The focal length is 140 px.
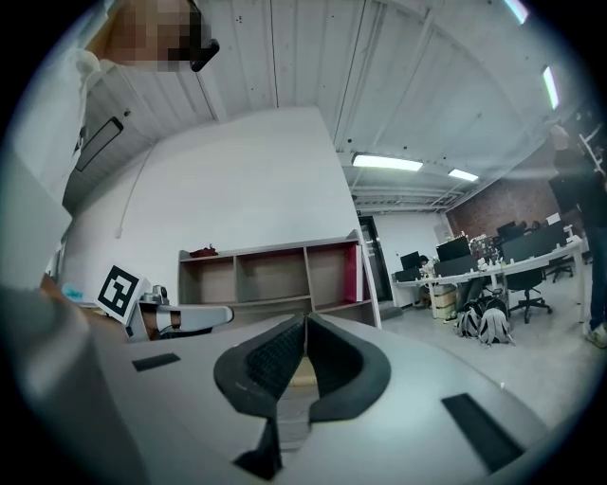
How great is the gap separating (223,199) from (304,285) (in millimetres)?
725

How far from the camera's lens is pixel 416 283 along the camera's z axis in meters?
2.49

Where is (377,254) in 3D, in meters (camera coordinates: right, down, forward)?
(1.983, 0.340, 3.707)

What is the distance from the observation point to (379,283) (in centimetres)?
349.4

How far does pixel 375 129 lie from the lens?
1.57 meters

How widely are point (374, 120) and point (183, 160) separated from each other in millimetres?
2232

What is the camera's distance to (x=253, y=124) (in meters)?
1.09

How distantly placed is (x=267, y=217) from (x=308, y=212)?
0.773 ft

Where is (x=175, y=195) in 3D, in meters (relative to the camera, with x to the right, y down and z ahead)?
(-0.957, -0.345, 0.821)

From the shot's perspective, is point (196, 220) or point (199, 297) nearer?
point (199, 297)

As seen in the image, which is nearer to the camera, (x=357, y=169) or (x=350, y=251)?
(x=350, y=251)

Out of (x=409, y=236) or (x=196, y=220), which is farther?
(x=409, y=236)

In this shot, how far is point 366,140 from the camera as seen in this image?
1.76m

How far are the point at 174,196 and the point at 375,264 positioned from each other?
162.66 inches

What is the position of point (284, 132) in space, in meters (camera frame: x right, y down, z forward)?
(-0.183, -0.955, 1.057)

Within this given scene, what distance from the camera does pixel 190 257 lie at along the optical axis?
617mm

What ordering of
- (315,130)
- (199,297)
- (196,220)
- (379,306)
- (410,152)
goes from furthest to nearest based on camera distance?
1. (379,306)
2. (410,152)
3. (315,130)
4. (196,220)
5. (199,297)

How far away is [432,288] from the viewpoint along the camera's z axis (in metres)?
2.15

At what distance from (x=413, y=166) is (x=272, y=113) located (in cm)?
206.8

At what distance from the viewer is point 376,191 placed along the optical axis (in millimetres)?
2817

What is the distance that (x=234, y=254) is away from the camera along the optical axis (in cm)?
58.8

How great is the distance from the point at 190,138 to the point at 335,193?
157.0 centimetres

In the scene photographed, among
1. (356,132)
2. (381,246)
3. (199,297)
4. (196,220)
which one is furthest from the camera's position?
(381,246)
